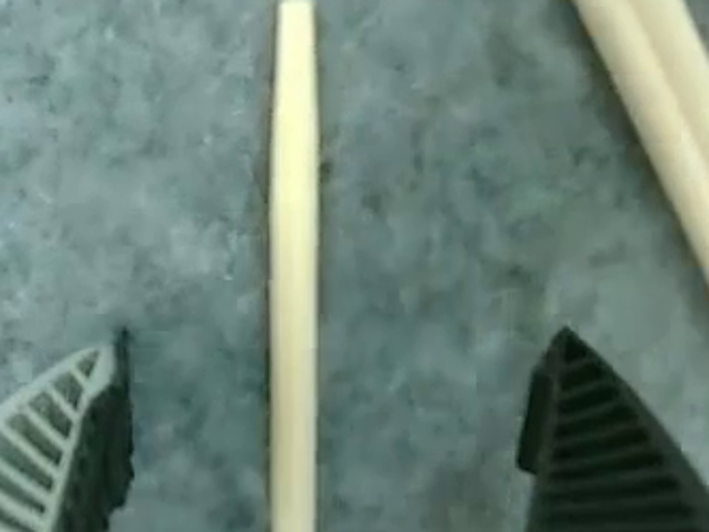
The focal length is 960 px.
The image puts the surface at [421, 92] at a depth of 11.8 cm.
The surface at [272, 223] appears at a camera distance of 11.5 cm.
From where the picture was taken, the surface at [43, 475] is about 9.8 cm away.
The depth of the surface at [114, 84] is 10.6 cm.
A straight line from the surface at [114, 84] to the surface at [144, 381] would be 3.6 cm long.
